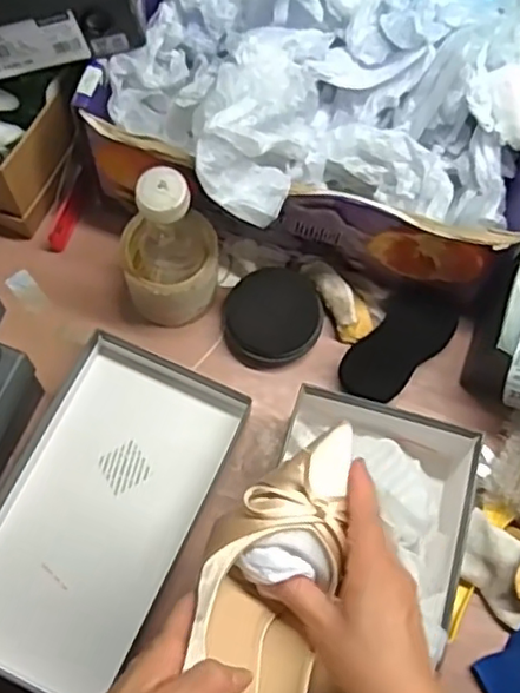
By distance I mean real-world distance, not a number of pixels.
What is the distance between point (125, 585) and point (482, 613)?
31.5 centimetres

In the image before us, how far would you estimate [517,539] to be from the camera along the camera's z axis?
0.635 metres

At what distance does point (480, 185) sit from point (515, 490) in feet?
0.885

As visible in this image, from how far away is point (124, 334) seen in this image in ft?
2.368

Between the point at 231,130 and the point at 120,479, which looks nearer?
the point at 231,130

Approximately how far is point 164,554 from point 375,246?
335mm

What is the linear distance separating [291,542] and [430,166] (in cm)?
37.5

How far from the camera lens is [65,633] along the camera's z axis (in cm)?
60.6

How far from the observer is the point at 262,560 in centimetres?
43.9

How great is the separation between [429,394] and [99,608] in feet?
1.195

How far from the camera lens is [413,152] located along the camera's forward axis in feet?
2.180

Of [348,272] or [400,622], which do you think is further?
[348,272]

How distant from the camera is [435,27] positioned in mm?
672

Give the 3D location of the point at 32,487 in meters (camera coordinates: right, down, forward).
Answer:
(-0.207, 0.129, 0.649)

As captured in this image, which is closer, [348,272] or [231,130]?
[231,130]

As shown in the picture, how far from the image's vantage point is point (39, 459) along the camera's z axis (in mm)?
659

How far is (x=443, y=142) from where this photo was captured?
2.307 feet

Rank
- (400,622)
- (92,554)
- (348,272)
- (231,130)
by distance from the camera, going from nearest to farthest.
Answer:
(400,622)
(231,130)
(92,554)
(348,272)

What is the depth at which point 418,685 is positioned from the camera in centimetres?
39.0

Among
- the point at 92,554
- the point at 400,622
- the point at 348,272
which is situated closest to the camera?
the point at 400,622

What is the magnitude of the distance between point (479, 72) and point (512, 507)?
37.4cm

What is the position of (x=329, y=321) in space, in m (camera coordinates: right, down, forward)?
(0.066, -0.021, 0.723)

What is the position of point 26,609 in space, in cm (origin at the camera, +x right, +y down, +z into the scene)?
(-20.3, 23.0, 61.1)
